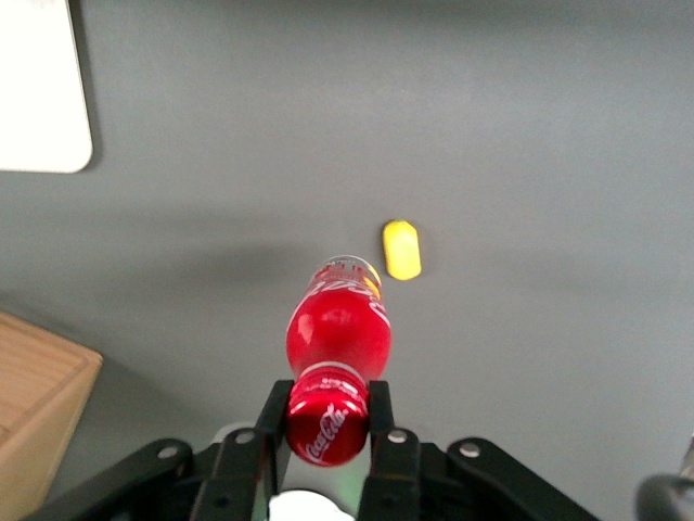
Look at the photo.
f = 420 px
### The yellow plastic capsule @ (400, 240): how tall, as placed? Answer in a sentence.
It stands 0.044 m high.

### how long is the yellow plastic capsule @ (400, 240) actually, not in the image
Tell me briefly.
Roughly 0.076 m at its longest.

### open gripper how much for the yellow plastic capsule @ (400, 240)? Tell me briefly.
About 0.042 m across.

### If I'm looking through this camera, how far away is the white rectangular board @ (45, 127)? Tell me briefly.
Maybe 0.498 m.

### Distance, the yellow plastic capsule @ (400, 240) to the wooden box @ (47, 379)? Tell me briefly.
Looks like 0.486 m.

